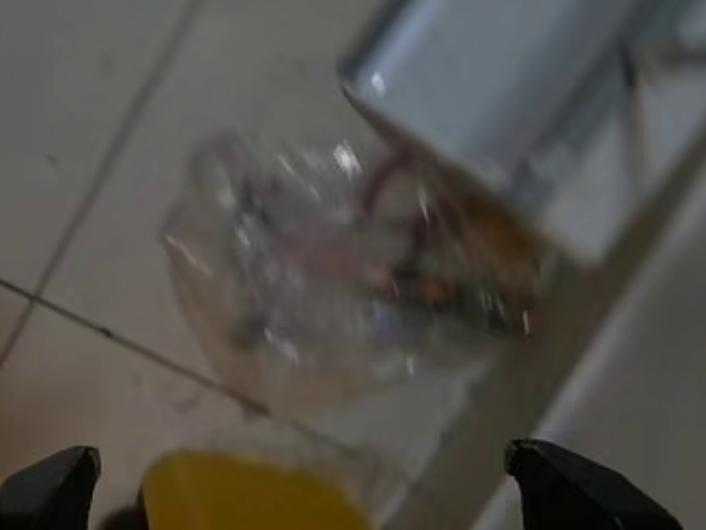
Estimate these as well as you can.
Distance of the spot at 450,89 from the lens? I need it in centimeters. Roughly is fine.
66 cm.
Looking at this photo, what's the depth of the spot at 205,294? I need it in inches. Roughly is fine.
25 in or so.
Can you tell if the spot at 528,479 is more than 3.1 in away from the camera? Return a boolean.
True
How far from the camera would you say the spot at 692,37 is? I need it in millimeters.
Estimated at 624 mm.
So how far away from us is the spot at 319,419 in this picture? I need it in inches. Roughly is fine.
The spot at 319,419 sits about 28 in away.
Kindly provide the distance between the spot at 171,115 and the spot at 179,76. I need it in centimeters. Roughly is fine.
Looks like 3 cm.
